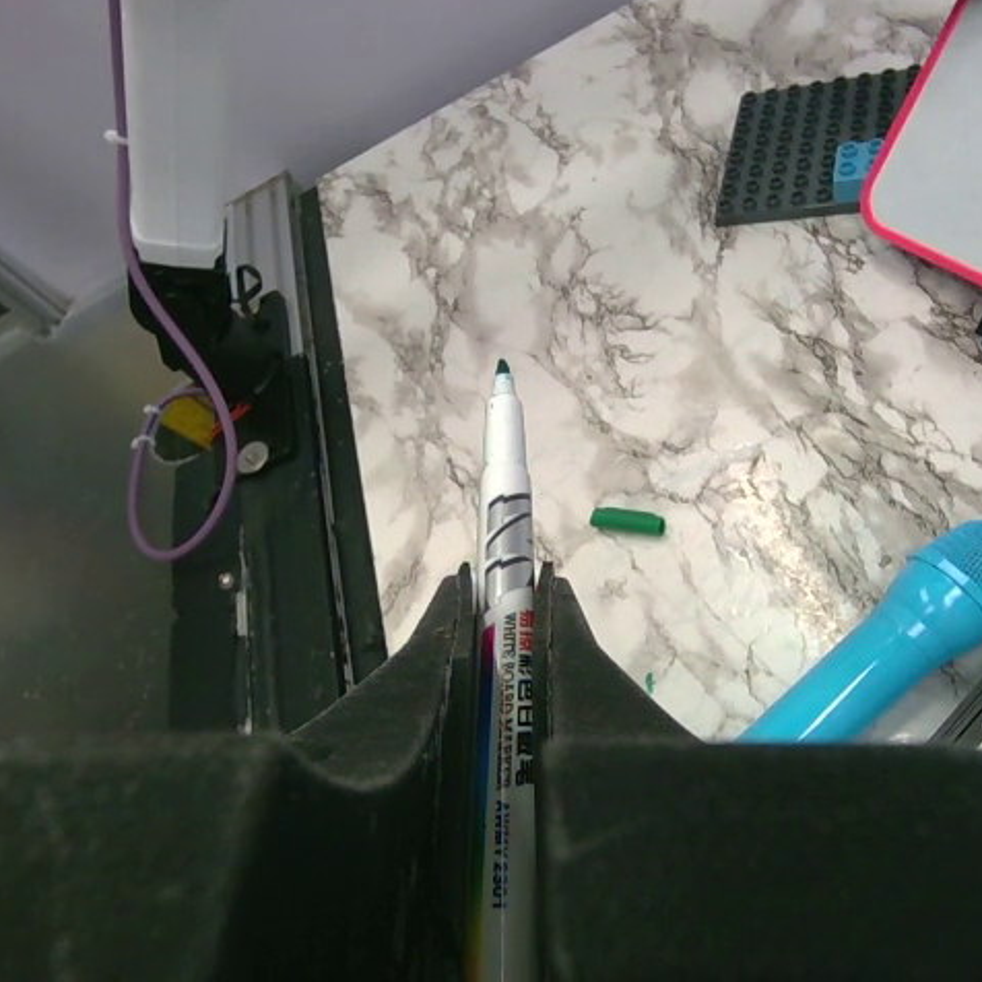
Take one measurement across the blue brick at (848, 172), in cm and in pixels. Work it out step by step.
Real size ~ 3.8 cm
Endpoints: (837, 201), (860, 144)
Size in pixels = sqrt((860 - 837)**2 + (201 - 144)**2) = 61 px
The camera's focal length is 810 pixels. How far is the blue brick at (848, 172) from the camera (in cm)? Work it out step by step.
Distance = focal length * real size / size in pixels = 810 * 3.8 / 61 = 50.5 cm
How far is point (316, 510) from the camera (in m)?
0.573
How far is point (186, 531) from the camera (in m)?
0.610
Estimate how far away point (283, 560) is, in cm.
55.9
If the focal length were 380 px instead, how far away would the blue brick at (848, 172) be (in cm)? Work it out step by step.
Distance = focal length * real size / size in pixels = 380 * 3.8 / 61 = 23.7 cm
